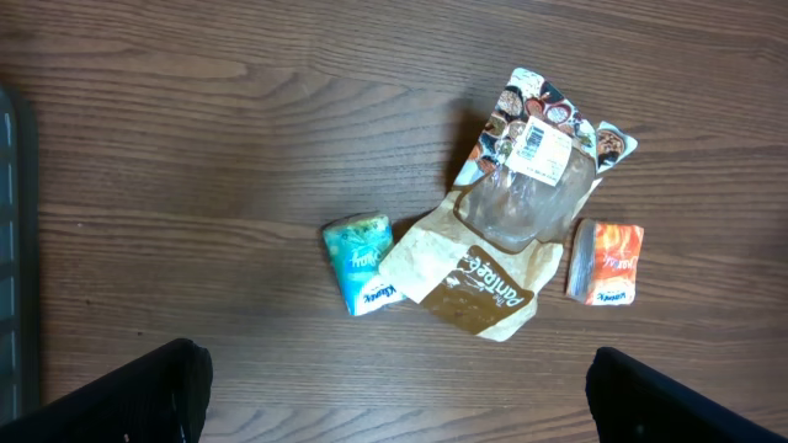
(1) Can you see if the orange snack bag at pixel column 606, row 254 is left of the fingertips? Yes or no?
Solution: No
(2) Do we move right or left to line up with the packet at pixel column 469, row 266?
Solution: Right
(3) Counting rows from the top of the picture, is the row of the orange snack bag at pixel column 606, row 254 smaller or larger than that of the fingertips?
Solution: Smaller
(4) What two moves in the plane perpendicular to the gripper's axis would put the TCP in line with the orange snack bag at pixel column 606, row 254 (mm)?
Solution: 184 mm to the right and 106 mm down
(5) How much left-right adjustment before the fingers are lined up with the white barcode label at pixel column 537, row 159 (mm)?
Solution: 104 mm to the right
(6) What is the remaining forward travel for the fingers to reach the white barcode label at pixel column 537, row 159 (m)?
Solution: Approx. 0.216 m
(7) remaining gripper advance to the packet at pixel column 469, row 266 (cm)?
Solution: Approx. 18.9 cm
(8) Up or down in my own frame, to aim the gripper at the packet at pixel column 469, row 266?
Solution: Down
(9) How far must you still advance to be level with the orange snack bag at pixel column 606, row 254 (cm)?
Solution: Approx. 23.2 cm
